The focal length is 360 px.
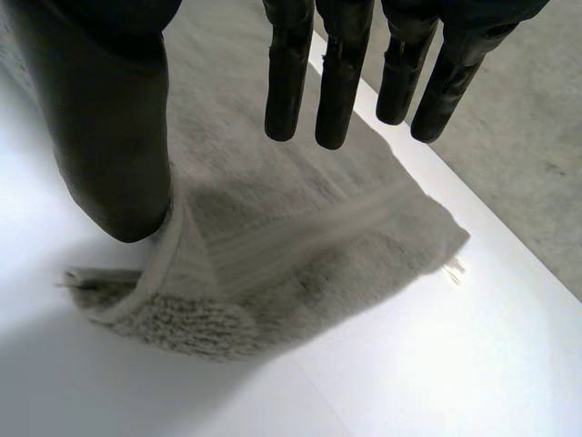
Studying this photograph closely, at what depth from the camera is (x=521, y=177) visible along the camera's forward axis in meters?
0.56

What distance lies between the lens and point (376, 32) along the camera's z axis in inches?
24.78

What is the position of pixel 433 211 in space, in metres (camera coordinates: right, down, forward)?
(0.185, -0.005, 0.454)

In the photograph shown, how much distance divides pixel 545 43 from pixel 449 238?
1.091 feet

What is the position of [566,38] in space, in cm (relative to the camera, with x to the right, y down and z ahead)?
(38.8, -24.6, 49.4)

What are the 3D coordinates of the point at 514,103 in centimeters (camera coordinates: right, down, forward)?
(34.9, -17.3, 54.6)

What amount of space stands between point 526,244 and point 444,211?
0.23m

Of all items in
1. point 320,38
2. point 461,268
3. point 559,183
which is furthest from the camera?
point 320,38

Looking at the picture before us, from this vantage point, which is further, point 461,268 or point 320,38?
point 320,38

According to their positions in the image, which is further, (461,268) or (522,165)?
(522,165)

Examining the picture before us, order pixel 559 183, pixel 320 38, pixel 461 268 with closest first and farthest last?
pixel 461 268, pixel 559 183, pixel 320 38

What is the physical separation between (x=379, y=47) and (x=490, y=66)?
0.608 ft

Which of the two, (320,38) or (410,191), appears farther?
(320,38)

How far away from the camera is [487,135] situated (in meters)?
0.58

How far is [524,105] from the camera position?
21.24 inches

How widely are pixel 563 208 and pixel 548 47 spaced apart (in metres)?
0.24

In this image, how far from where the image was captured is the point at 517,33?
1.712 feet

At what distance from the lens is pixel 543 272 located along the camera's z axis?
54.3 cm

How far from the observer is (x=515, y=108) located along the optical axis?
1.796 ft

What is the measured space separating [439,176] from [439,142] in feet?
0.28

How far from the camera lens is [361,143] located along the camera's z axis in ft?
1.52

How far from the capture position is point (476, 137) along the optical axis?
58.6 cm

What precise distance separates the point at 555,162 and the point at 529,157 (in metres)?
0.03
